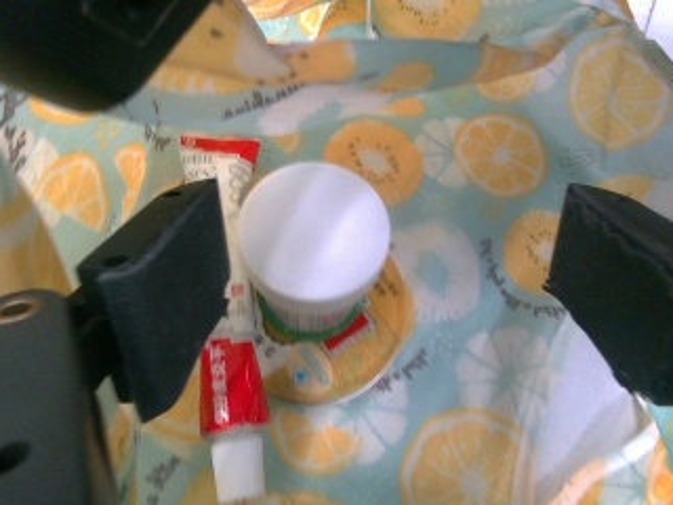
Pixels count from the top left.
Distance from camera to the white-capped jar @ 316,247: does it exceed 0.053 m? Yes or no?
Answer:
Yes.
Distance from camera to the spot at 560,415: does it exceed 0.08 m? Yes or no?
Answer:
Yes.
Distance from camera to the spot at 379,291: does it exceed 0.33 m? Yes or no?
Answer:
No.
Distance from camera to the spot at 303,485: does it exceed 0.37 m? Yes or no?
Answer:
No.
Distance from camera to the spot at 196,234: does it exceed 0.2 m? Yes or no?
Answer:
No.
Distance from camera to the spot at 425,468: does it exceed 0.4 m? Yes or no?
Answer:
No.
